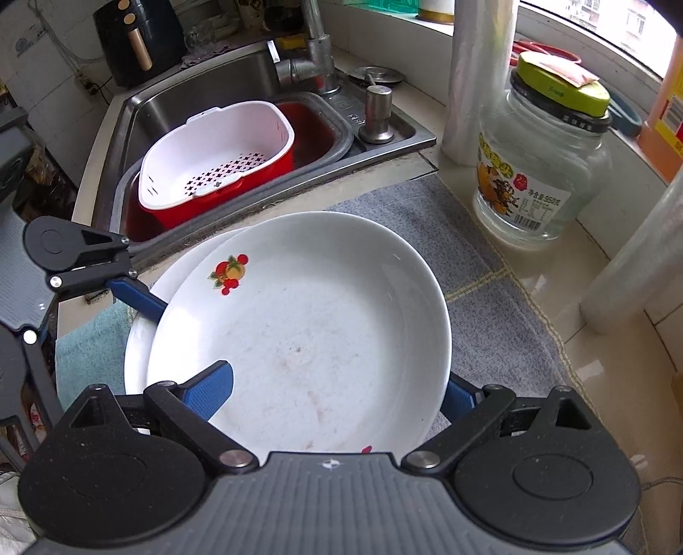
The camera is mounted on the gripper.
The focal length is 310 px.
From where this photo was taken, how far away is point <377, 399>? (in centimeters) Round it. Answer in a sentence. Point <377, 399> sits about 14 centimeters away.
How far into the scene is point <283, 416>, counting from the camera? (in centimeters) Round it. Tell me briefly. 15 centimeters or so.
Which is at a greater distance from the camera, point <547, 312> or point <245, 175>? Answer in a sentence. The more distant is point <245, 175>.
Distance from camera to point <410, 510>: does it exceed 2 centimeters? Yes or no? Yes.
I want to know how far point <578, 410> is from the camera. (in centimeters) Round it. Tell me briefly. Depth: 7 centimeters.
